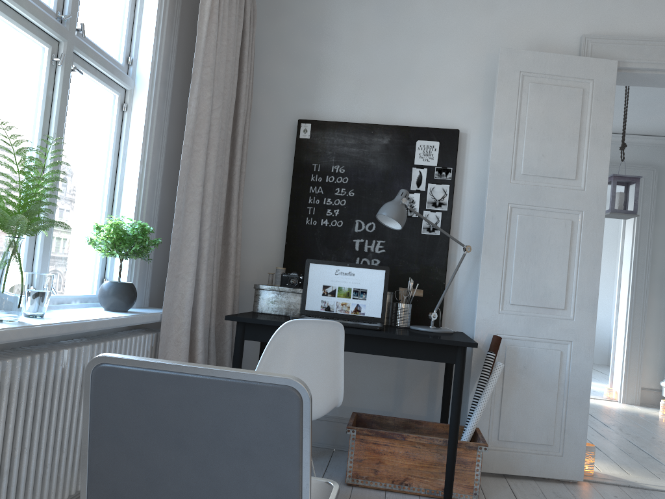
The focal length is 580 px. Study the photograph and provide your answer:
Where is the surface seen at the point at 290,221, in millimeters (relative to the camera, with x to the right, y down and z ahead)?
(-248, -226, 3408)

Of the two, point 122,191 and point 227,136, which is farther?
point 227,136

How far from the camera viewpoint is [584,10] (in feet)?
10.9

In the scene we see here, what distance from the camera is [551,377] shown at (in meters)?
3.14

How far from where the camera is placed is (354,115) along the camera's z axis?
345 cm

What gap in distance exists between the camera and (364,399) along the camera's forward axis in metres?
3.36

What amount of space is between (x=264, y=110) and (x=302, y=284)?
117 centimetres

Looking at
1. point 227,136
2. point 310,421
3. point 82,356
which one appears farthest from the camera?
point 227,136

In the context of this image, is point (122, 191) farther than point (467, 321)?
No

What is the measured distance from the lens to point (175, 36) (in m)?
2.84

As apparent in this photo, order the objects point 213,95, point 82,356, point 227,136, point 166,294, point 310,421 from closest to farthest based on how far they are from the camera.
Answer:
1. point 310,421
2. point 82,356
3. point 166,294
4. point 213,95
5. point 227,136

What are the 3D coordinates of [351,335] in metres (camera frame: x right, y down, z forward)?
(0.09, 0.35, 2.67)

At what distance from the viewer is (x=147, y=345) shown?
2.58m

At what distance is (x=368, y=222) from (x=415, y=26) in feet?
3.96

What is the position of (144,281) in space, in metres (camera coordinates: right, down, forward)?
(-0.90, 0.10, 2.77)

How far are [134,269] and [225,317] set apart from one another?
1.55ft

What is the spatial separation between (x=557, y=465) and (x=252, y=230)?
217cm

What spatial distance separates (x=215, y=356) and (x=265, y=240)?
76cm

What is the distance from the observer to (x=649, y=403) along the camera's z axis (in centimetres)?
599

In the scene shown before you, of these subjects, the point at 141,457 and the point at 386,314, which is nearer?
the point at 141,457

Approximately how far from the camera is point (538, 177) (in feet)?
10.4

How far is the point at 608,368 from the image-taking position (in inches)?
370

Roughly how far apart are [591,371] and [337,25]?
2486 millimetres
